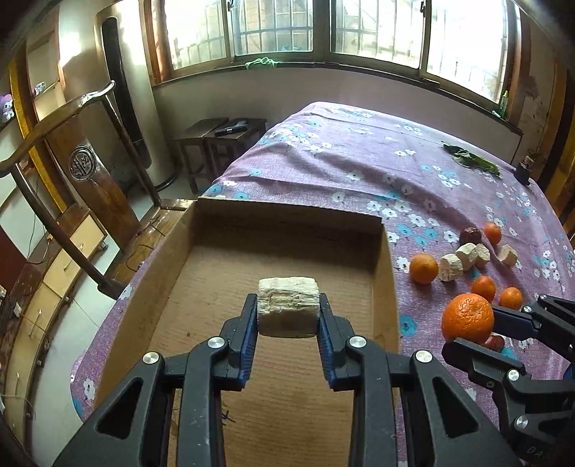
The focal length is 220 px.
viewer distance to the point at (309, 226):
22.9 centimeters.
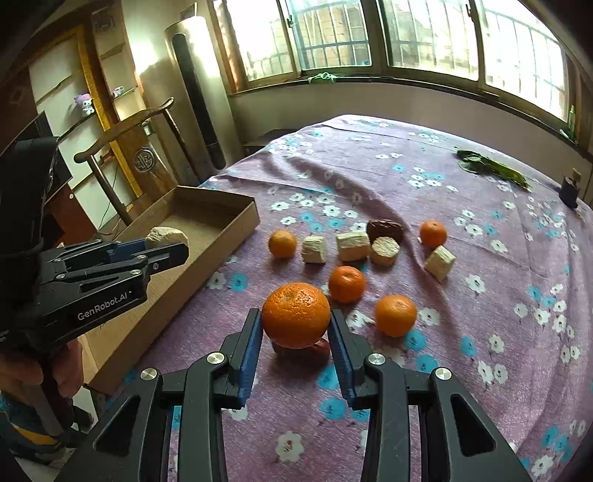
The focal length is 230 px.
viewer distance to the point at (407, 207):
28.2 centimeters.
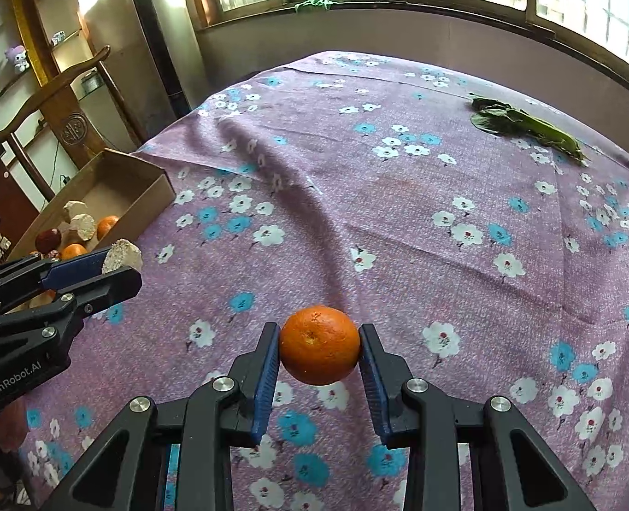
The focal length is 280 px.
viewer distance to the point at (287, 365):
10.9 centimeters.
